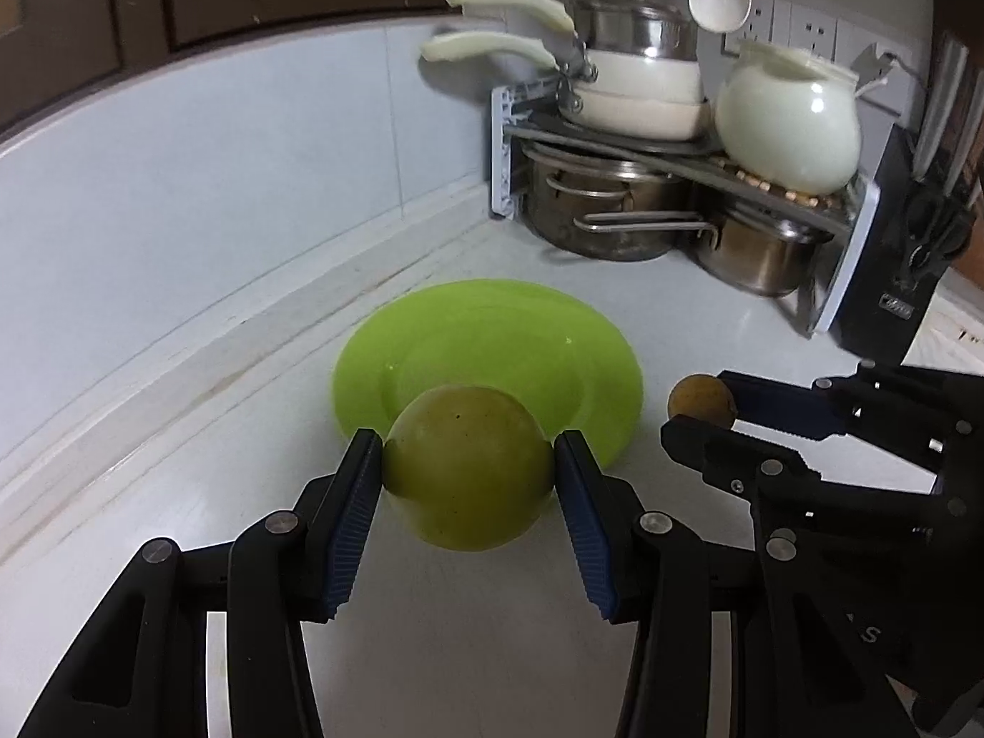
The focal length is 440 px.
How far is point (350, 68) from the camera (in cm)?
31.7
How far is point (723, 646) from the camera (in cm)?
16.1
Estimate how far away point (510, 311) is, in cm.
37.7
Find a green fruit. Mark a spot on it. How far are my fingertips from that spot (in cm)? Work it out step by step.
Where the fingertips would meet: pixel (467, 442), depth ≈ 13.1 cm
Green fruit: pixel (468, 474), depth ≈ 9.8 cm
Ahead = object depth − fingertip depth = 9.8 − 13.1 = -3.3 cm
Right of the fingertips ≈ 0.0 cm
Down from the fingertips ≈ -0.1 cm
Straight-line distance = √(ahead² + right² + down²) = √((-3.3)² + 0.0² + (-0.1)²) = 3.3 cm
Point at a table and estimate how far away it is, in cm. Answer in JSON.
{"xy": [186, 450], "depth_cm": 27.6}
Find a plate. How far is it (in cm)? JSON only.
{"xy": [488, 342], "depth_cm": 35.7}
